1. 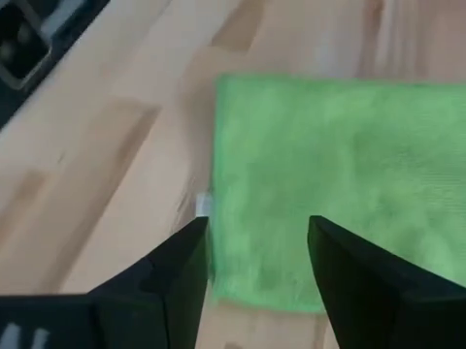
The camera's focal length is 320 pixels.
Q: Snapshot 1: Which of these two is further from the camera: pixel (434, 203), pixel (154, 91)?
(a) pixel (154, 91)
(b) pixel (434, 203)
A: (a) pixel (154, 91)
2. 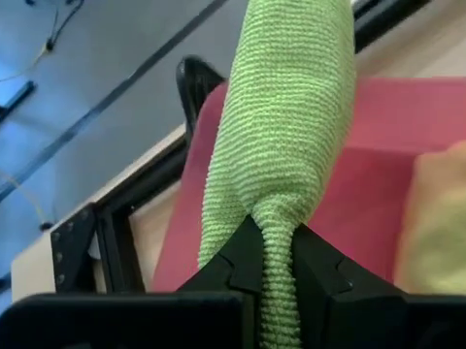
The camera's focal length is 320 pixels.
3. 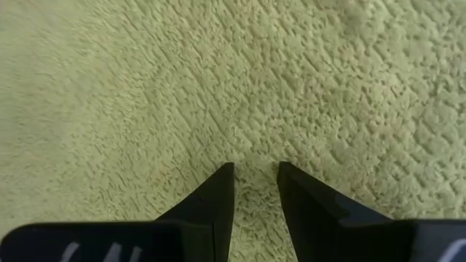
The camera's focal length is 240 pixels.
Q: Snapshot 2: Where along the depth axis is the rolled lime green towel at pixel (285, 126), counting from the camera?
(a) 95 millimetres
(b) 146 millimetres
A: (a) 95 millimetres
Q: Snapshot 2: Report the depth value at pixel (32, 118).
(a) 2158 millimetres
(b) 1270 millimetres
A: (a) 2158 millimetres
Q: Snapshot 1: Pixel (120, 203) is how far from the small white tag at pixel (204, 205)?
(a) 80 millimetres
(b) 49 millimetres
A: (b) 49 millimetres
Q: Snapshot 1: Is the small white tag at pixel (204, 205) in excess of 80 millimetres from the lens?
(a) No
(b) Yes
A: (b) Yes
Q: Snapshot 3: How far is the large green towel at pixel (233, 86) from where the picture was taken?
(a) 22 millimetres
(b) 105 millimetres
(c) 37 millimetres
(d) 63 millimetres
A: (b) 105 millimetres
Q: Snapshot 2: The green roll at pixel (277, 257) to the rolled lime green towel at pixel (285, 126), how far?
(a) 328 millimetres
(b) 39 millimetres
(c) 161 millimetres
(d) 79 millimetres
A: (b) 39 millimetres
